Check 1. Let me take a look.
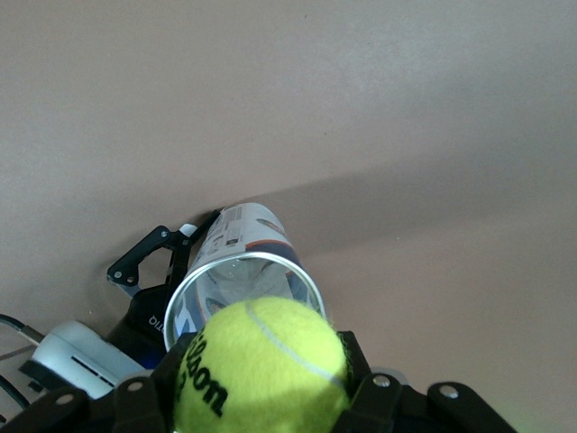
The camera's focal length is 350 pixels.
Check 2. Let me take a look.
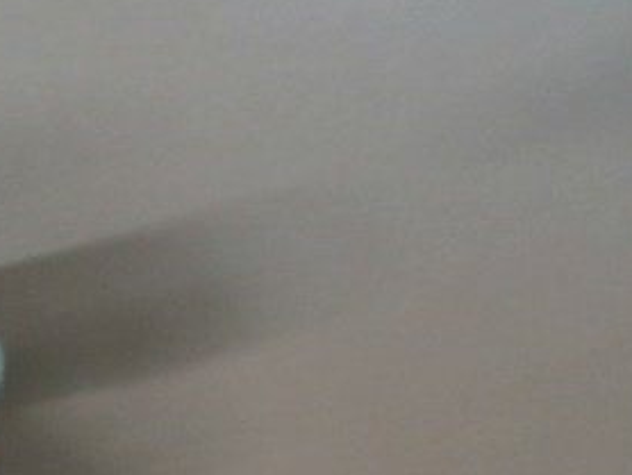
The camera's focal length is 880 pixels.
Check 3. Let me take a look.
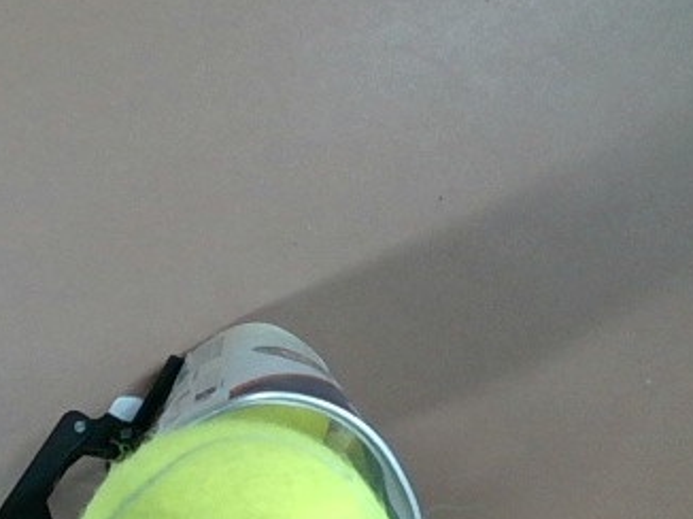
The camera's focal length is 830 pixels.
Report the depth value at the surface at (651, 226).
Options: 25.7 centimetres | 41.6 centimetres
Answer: 41.6 centimetres
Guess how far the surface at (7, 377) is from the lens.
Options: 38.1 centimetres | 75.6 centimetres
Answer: 38.1 centimetres
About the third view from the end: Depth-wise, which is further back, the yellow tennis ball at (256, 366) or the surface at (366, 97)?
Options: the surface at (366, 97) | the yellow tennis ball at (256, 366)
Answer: the surface at (366, 97)
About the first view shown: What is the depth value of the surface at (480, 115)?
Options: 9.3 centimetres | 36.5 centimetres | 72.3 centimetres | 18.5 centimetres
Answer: 36.5 centimetres
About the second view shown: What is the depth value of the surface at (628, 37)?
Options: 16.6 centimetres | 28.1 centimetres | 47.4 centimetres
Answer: 47.4 centimetres
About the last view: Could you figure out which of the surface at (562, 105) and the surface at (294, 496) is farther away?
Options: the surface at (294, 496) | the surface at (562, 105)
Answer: the surface at (562, 105)
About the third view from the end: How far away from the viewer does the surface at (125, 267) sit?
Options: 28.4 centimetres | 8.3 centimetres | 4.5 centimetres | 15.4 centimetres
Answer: 28.4 centimetres
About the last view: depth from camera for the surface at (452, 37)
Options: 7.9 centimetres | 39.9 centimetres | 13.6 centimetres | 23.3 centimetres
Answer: 39.9 centimetres
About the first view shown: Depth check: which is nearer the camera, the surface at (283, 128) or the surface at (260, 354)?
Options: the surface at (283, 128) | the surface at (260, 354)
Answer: the surface at (260, 354)
